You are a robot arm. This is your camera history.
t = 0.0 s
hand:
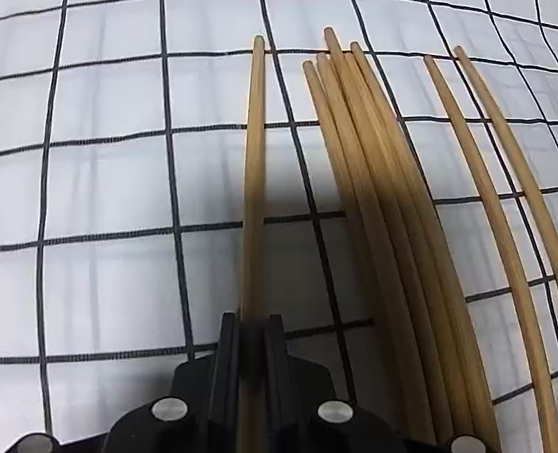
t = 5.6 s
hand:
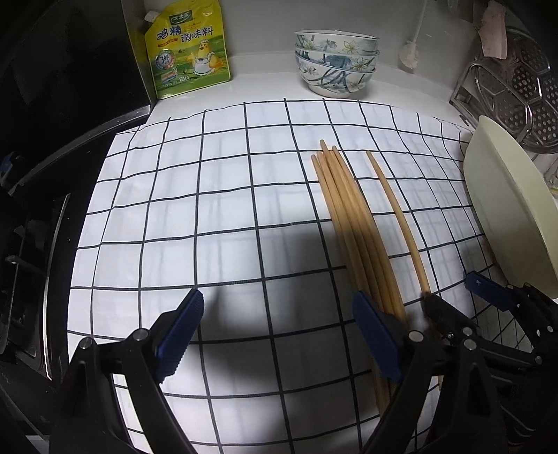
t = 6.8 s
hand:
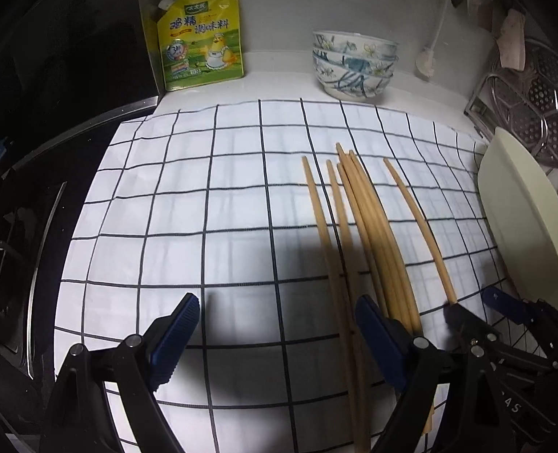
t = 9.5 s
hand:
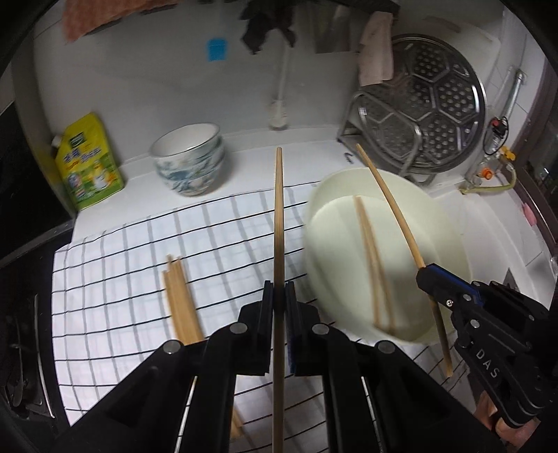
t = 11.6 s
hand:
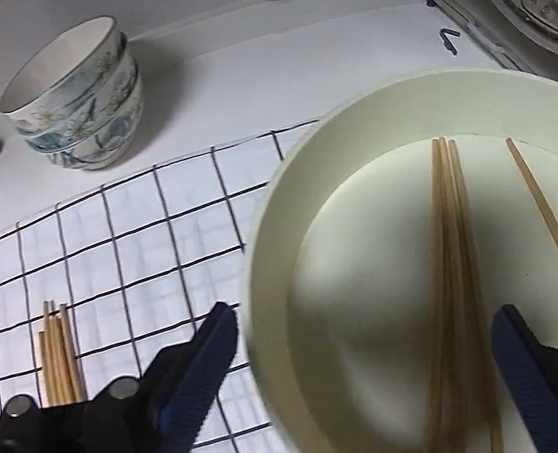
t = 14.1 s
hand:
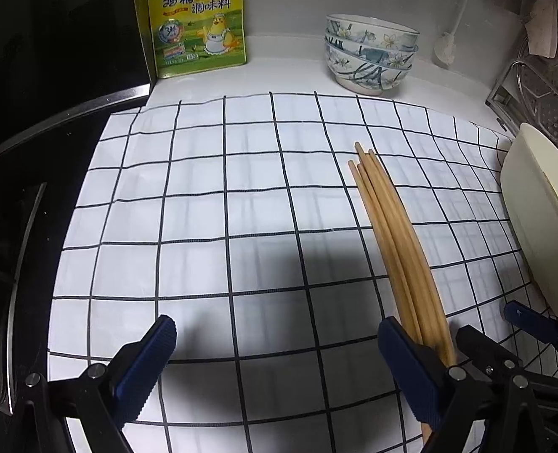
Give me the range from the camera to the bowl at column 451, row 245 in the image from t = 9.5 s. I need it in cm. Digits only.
28.5
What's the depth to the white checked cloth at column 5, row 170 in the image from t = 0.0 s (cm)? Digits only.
13.4
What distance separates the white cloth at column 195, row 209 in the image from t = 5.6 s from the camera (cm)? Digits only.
16.2
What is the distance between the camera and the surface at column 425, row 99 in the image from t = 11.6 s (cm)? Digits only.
23.7
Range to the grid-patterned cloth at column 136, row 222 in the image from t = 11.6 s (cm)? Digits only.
28.8
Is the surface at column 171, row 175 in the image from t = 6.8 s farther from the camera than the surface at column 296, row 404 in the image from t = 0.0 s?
yes
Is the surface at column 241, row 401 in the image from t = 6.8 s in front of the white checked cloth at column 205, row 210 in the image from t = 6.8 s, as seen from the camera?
yes
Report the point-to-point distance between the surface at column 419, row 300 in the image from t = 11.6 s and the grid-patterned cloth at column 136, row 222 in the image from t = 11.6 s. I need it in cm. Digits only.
20.4
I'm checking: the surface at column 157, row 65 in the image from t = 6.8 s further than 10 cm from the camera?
yes
